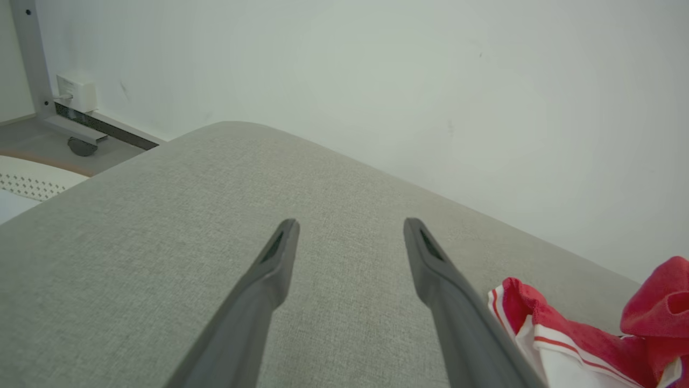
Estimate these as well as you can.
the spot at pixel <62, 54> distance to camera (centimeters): 72.7
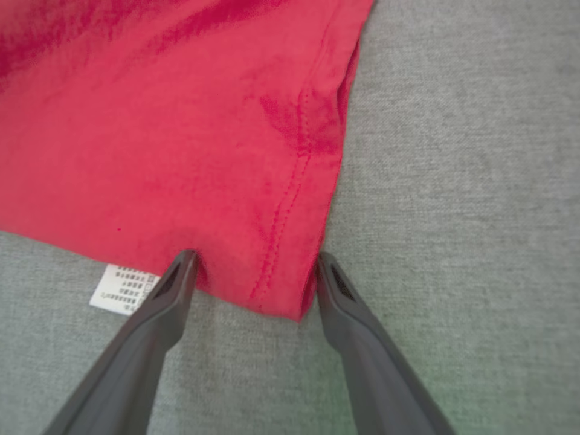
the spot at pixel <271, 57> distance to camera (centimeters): 12.6
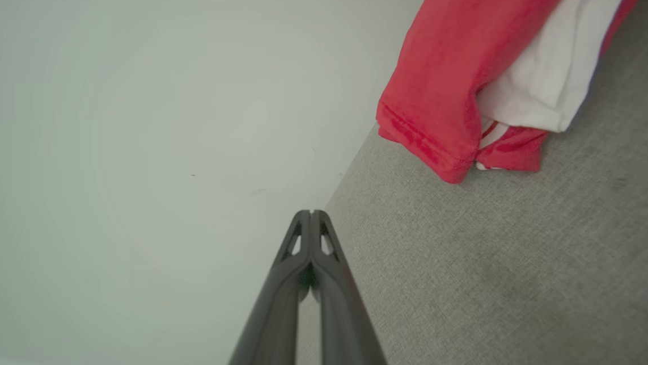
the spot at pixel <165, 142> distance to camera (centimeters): 38.4
